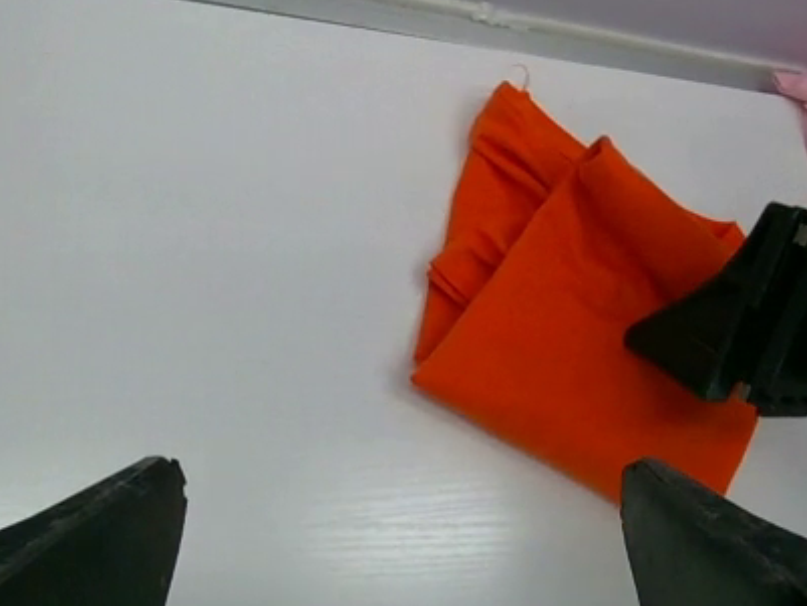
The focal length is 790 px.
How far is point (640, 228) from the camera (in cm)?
45.1
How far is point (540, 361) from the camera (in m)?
0.448
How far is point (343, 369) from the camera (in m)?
0.436
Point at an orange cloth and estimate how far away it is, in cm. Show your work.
Location: (564, 248)
Edges: (521, 446), (663, 194)
Apparent span = sqrt((663 - 521)**2 + (446 - 194)**2) = 289 px
Physical span ~ 16.6 cm
Distance = focal length * physical span / apparent span = 790 * 16.6 / 289 = 45.4 cm
